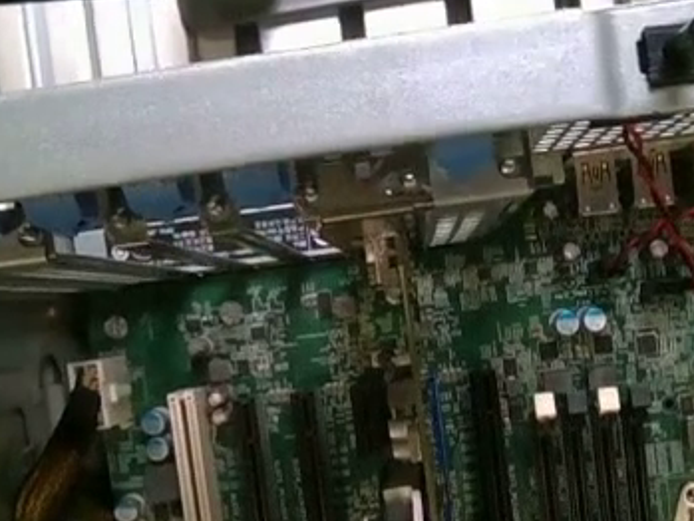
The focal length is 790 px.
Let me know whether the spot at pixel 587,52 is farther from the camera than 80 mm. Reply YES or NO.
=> YES
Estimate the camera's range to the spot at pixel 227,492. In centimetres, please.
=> 27.0 cm
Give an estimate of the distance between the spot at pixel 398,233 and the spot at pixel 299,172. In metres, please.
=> 0.060 m
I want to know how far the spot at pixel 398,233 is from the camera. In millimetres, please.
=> 216 mm
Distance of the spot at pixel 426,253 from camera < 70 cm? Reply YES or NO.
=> YES
